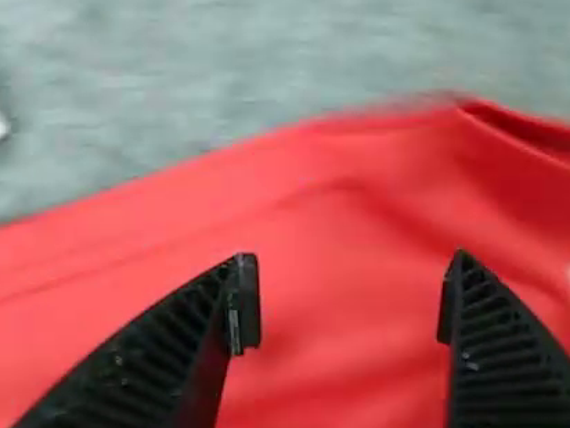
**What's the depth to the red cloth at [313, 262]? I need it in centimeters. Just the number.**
18.1

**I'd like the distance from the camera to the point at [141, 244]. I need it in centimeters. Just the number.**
17.0

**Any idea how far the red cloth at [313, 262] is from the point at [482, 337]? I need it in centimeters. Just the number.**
8.1

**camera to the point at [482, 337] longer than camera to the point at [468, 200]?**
no

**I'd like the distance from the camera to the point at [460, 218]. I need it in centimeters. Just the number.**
19.0

